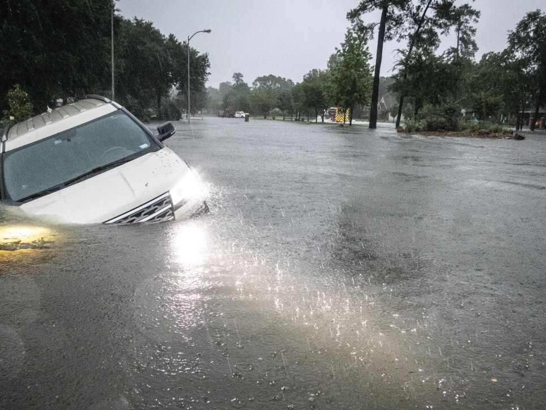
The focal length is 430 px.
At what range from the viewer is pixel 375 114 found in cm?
4117

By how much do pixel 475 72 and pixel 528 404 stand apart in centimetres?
7288

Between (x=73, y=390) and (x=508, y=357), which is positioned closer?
(x=73, y=390)

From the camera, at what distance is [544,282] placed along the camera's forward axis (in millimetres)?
3629

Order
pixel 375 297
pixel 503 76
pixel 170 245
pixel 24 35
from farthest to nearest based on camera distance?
pixel 503 76 > pixel 24 35 > pixel 170 245 > pixel 375 297

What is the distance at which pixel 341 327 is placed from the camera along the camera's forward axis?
271 cm

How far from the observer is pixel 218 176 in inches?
352

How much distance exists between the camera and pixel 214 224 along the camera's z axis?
503 cm

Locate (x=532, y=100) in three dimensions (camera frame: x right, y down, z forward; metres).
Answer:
(36.66, -14.76, 63.07)

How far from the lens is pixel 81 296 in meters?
3.00

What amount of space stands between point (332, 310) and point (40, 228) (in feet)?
10.2

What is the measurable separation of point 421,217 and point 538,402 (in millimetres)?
3803

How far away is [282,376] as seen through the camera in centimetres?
219

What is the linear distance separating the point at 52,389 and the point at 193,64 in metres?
68.1

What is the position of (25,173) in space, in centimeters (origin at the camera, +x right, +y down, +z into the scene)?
(-285, -36, 487)

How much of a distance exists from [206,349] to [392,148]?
16493mm

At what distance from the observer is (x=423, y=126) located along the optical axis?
105 feet

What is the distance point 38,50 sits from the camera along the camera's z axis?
99.6ft

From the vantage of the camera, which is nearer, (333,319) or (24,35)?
(333,319)

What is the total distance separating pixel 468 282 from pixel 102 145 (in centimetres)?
450

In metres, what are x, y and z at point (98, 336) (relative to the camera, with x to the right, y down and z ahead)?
(-1.02, 0.77, 2.49)

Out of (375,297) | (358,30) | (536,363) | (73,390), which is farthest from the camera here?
(358,30)
